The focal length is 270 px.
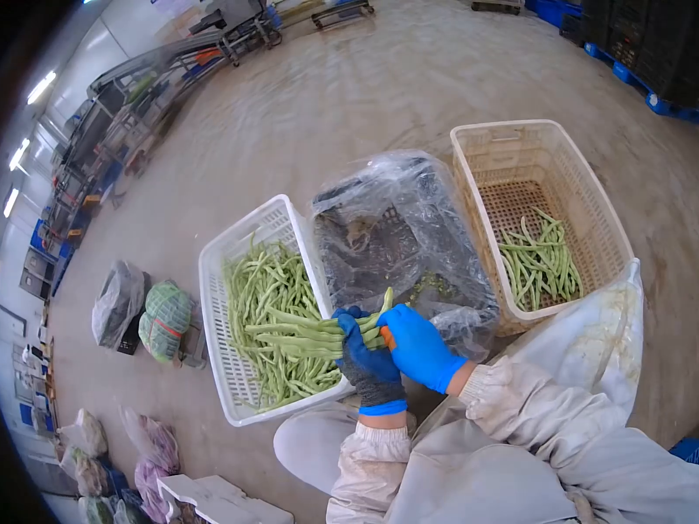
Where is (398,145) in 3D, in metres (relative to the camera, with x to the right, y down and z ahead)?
(0.234, -0.597, 1.269)

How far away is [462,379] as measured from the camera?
0.292m

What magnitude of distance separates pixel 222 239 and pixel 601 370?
104.8cm

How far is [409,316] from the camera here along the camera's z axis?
1.208 feet

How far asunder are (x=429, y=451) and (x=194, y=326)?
127.7cm

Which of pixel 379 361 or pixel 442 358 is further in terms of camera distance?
pixel 379 361

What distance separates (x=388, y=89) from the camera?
1558mm

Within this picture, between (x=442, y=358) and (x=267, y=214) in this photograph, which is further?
(x=267, y=214)

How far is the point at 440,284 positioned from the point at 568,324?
49.5cm

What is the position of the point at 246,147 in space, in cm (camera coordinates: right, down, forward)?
(-78.5, -83.9, 176.0)

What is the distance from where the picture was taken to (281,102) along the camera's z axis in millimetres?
2046

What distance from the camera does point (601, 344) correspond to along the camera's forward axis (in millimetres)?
277

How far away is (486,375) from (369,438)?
0.172 metres

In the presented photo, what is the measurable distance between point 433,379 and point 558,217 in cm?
90.9

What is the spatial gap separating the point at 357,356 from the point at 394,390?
68mm

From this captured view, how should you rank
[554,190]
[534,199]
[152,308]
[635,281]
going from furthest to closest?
[152,308] > [534,199] > [554,190] > [635,281]

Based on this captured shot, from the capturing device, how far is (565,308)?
0.414m

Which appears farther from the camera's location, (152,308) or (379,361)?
(152,308)

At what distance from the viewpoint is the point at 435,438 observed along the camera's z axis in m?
0.292

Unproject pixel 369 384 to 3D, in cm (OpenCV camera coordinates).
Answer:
(2.3, 15.8, 32.4)

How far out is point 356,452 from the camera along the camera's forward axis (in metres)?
0.279

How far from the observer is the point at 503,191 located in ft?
3.134

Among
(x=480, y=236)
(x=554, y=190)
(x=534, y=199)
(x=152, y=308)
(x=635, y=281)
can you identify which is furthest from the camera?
(x=152, y=308)
